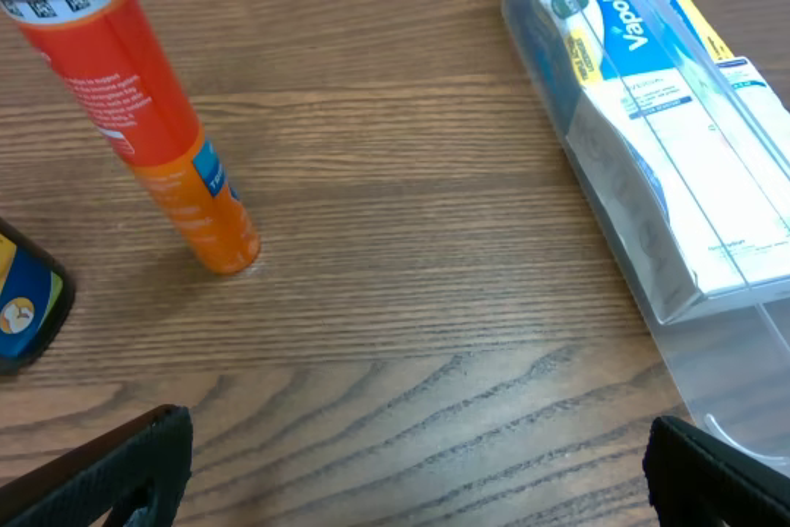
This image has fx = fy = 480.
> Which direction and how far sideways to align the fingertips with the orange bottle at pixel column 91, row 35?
Left by 8.1 centimetres
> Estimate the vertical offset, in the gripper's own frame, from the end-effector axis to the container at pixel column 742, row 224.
Up by 0.9 centimetres
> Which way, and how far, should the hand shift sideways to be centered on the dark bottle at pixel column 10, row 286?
Left by 14.9 centimetres
